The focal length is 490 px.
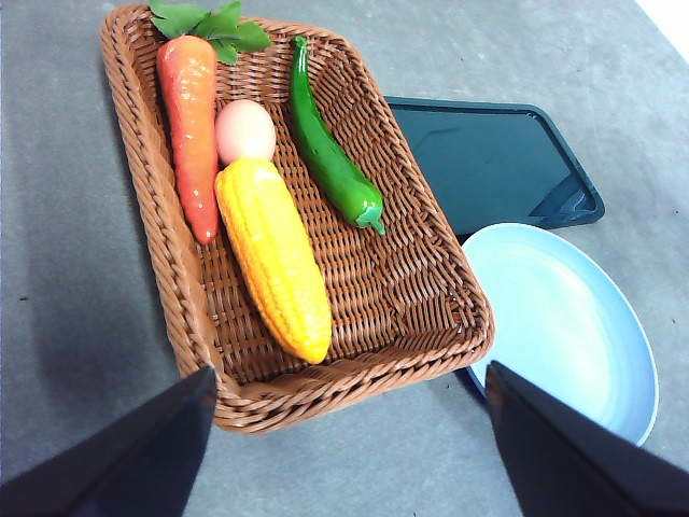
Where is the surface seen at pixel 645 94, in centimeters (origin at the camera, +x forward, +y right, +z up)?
(77.9, 46.4, 26.2)

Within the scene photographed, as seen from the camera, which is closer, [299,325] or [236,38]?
[299,325]

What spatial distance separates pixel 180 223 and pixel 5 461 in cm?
14.7

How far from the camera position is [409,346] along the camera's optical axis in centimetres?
32.8

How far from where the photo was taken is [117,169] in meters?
0.344

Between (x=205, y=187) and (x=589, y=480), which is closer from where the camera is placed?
(x=589, y=480)

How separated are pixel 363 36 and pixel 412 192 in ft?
0.907

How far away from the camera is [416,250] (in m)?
0.354

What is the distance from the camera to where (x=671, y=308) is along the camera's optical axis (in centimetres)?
51.5

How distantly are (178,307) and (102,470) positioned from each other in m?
0.172

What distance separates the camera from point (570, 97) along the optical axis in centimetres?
67.0

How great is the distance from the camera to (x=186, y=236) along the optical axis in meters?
0.300

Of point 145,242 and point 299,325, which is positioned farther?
point 145,242

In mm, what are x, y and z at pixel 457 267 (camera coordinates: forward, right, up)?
(337, 72, -6)

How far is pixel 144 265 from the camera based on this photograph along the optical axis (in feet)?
1.034

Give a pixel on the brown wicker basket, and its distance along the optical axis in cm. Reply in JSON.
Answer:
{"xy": [430, 292], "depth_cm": 34.4}

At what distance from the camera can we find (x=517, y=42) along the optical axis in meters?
0.691

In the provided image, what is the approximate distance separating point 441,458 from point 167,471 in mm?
267

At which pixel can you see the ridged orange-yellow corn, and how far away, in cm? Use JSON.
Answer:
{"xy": [273, 255], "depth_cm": 28.8}
